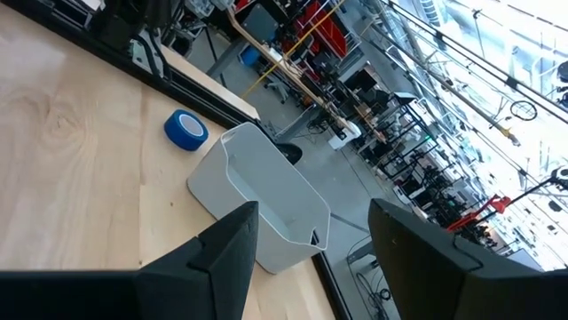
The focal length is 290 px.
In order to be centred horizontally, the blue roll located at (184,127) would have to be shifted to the right.
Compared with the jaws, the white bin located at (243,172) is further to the left in the image.
